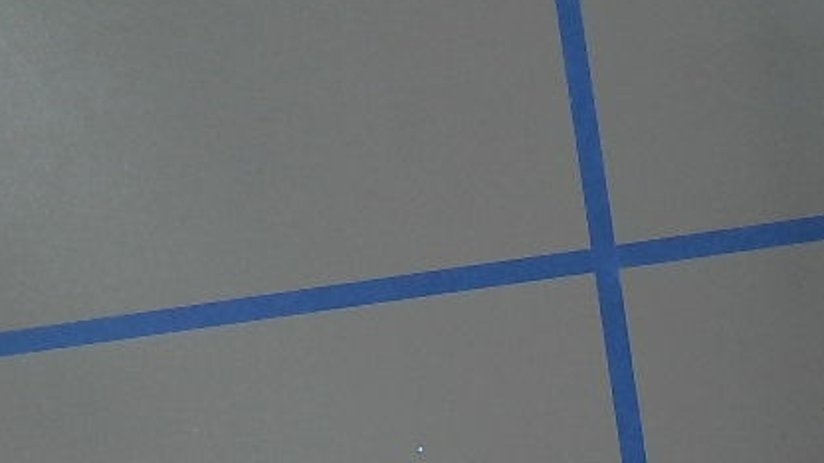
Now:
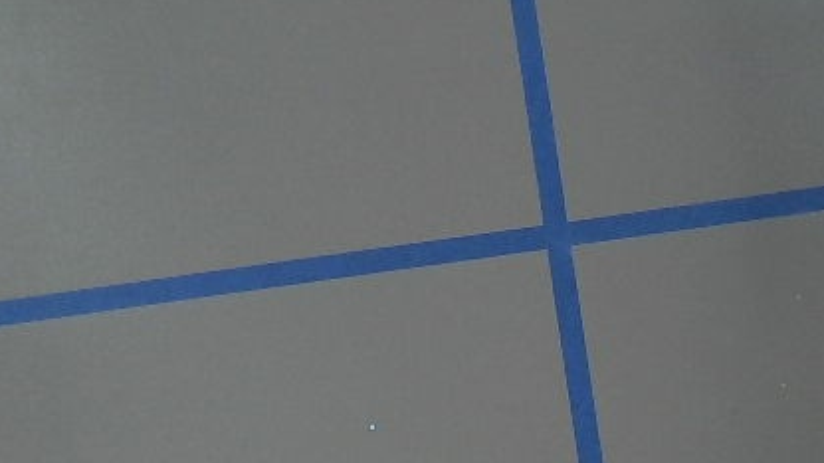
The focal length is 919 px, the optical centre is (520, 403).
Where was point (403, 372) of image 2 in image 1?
[450, 395]
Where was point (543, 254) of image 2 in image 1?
[591, 277]
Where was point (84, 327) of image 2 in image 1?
[139, 350]
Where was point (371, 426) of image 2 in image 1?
[419, 448]
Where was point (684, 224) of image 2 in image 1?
[732, 247]
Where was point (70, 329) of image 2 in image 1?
[125, 352]
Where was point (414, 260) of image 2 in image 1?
[462, 283]
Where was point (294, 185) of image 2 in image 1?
[343, 209]
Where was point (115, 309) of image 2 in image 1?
[169, 332]
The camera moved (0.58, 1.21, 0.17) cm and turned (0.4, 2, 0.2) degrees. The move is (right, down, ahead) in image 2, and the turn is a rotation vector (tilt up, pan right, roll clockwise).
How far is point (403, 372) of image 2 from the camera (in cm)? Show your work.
In image 1: (450, 395)
Lens distortion: small
With the camera's turn undone = (450, 395) rotated by (-0.4, -2, -0.2) degrees = (418, 402)
Shift in y = 402 - 372 = 30 px
Pixels from centre = 402 - 403 = -1 px
Depth = (focal length * move down - pixels from centre * move ahead) / shift = (919 * 1.21 - (-1) * 0.17) / 30 = (1111.99 - (-0.17)) / 30 = 1112.16 / 30 = 37.1 cm
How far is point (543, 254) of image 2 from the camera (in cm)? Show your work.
In image 1: (591, 277)
Lens distortion: small
With the camera's turn undone = (591, 277) rotated by (-0.4, -2, -0.2) degrees = (558, 284)
Shift in y = 284 - 254 = 30 px
Pixels from centre = 284 - 403 = -119 px
Depth = (focal length * move down - pixels from centre * move ahead) / shift = (919 * 1.21 - (-119) * 0.17) / 30 = (1111.99 - (-20.23)) / 30 = 1132.22 / 30 = 37.7 cm
